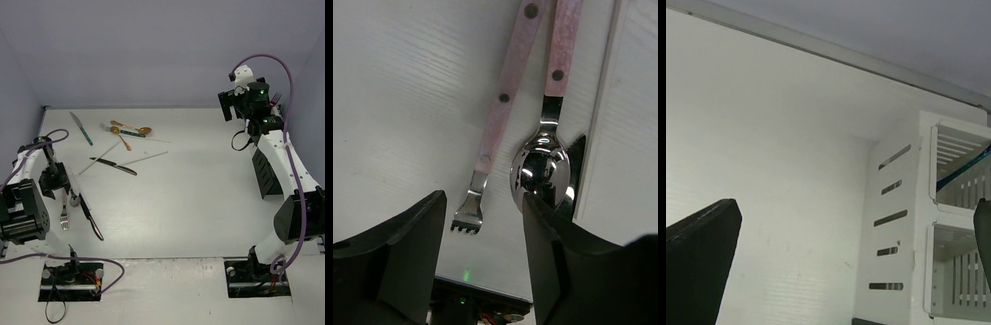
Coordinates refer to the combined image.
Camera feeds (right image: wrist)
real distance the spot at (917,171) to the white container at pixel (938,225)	5 cm.
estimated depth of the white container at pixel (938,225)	33 cm.
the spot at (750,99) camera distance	45 cm.
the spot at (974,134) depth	37 cm.
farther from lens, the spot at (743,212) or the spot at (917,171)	The spot at (743,212).
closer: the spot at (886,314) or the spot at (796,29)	The spot at (886,314).
